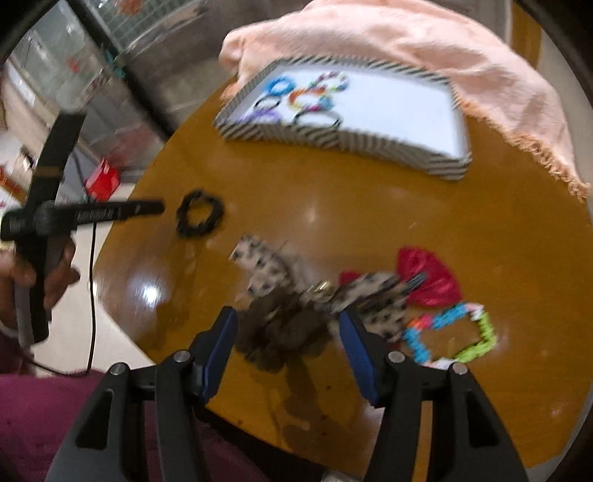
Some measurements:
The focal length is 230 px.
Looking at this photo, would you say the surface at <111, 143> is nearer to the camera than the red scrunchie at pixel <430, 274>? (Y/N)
N
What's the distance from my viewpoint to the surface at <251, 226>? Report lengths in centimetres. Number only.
23.3
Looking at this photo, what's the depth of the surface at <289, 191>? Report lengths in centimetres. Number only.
23.8
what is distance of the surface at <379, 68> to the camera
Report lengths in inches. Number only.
10.6
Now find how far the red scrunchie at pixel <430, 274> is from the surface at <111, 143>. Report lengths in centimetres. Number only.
242.0
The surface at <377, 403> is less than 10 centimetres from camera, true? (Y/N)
Y
